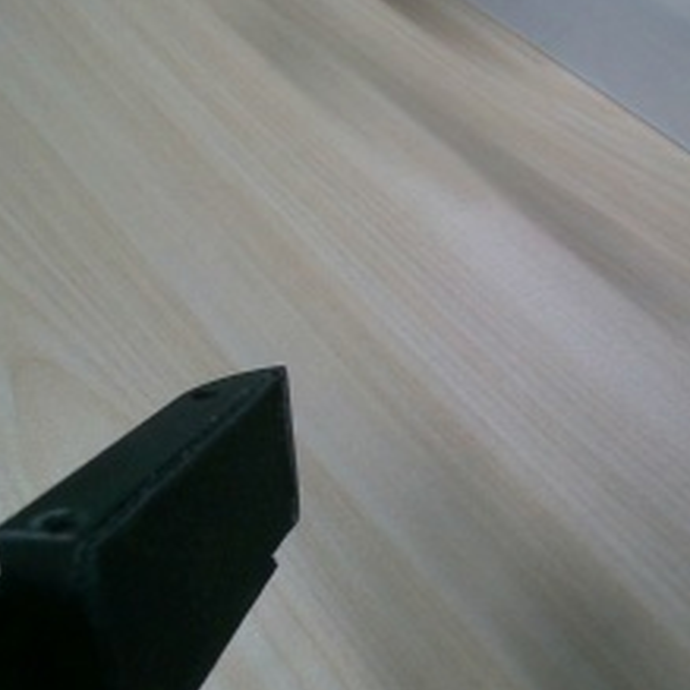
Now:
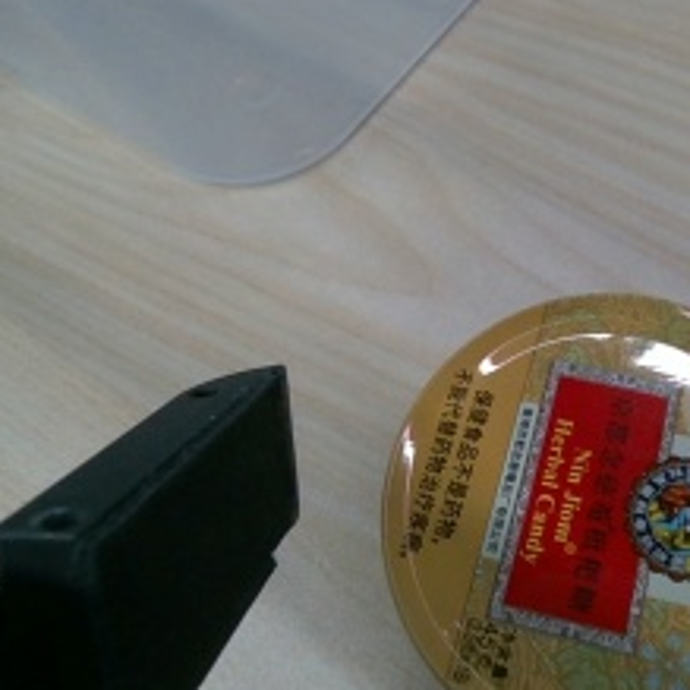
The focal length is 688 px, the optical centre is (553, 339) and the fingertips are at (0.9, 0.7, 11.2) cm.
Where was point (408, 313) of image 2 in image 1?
out of view
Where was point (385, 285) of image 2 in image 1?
out of view
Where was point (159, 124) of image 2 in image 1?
[672, 114]
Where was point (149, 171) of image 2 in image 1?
[668, 150]
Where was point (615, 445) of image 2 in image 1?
out of view
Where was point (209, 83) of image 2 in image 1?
out of view
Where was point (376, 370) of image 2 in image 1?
out of view
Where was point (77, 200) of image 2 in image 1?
[609, 161]
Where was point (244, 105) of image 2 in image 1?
out of view
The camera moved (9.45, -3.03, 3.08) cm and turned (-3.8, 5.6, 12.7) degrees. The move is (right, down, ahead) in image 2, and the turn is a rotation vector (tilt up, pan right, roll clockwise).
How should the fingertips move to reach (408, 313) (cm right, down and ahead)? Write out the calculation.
Match in image 1: out of view, so can't triangulate
Estimated depth ≈ 14.3 cm
Right of the camera = (x - centre x) × depth / focal length = (408 - 553) × 14.3 / 688 = -3.0 cm
Down from the camera = (y - centre y) × depth / focal length = (313 - 339) × 14.3 / 688 = -0.5 cm
Offset = (right, down, depth) - fingertips = (-3.0, -0.5, 14.3) - (0.9, 0.7, 11.2) = (-3.9, -1.2, 3.1) cm
Between the fingers? no
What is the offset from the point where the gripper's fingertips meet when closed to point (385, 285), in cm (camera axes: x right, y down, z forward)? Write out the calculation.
Match in image 1: out of view, so can't triangulate
Estimated depth ≈ 14.5 cm
Right of the camera = (x - centre x) × depth / focal length = (385 - 553) × 14.5 / 688 = -3.5 cm
Down from the camera = (y - centre y) × depth / focal length = (285 - 339) × 14.5 / 688 = -1.1 cm
Offset = (right, down, depth) - fingertips = (-3.5, -1.1, 14.5) - (0.9, 0.7, 11.2) = (-4.4, -1.8, 3.3) cm
Between the fingers? no
